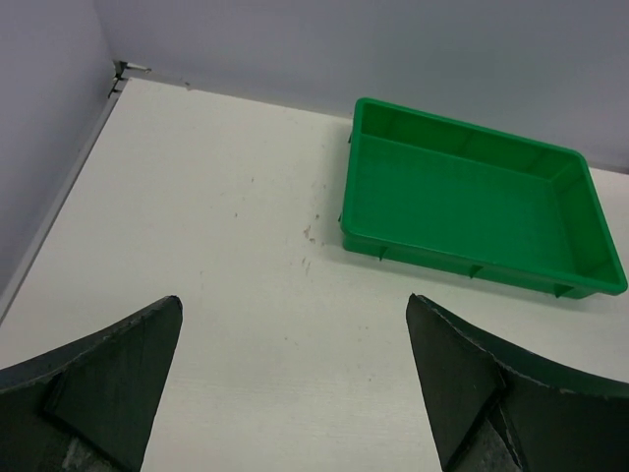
[INFO] the spot at pixel (220, 316) camera distance: 42.1 cm
[INFO] the spot at pixel (223, 112) ↔ the spot at pixel (613, 340) distance: 63.2 cm
[INFO] spatial distance the spot at pixel (411, 428) to the spot at pixel (279, 85): 52.5 cm
[INFO] straight-line distance the spot at pixel (610, 323) to the spot at pixel (543, 381): 57.2 cm
[INFO] lens-to-spot at pixel (613, 340) distance: 50.1 cm
[INFO] depth at the spot at pixel (279, 85): 62.0 cm
